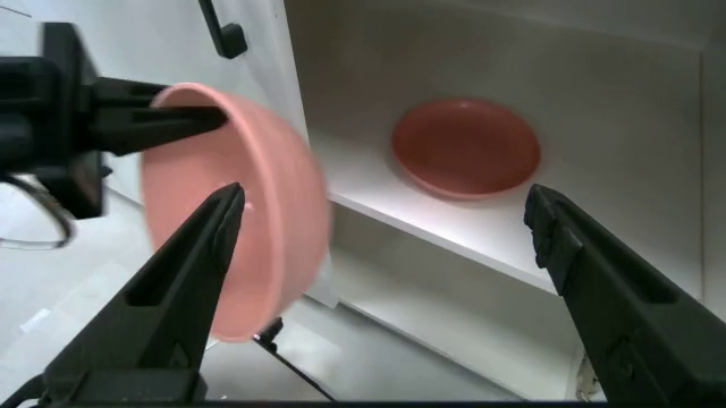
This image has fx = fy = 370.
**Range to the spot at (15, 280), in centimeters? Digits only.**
83.2

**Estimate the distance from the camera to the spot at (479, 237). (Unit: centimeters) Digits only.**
36.0

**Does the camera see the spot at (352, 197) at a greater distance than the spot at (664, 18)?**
no

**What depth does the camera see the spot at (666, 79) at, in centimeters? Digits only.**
47.8

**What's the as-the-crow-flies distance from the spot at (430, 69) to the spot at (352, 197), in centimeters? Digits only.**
24.9

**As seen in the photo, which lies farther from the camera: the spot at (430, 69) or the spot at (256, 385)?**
spot at (256, 385)

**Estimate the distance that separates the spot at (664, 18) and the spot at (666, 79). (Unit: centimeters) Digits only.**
13.3

